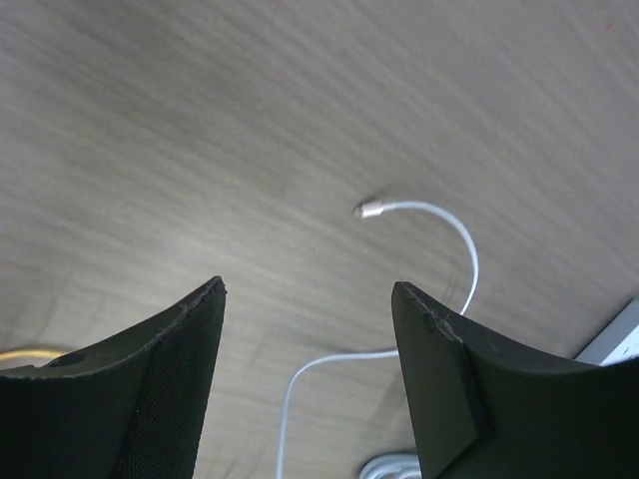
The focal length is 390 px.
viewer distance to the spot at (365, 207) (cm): 29.6
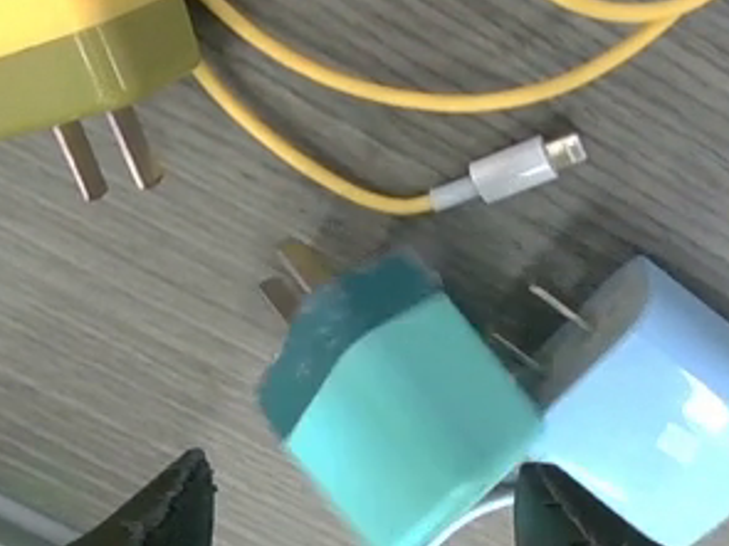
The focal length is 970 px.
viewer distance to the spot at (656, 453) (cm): 17.5
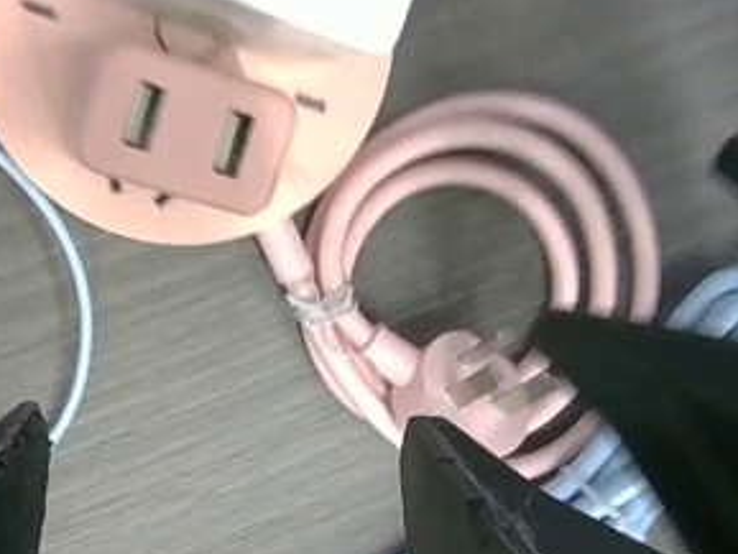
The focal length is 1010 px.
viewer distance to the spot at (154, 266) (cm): 26.5
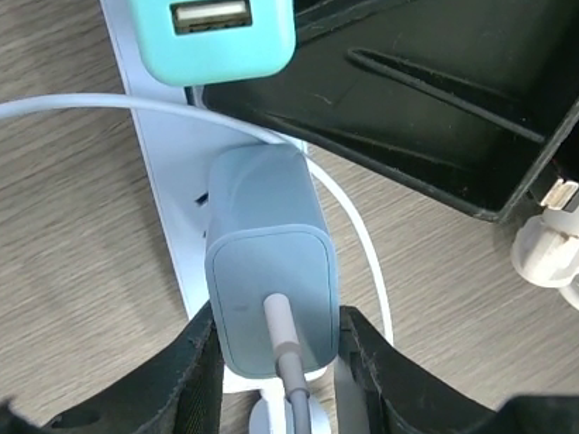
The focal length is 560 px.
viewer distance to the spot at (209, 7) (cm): 8.8
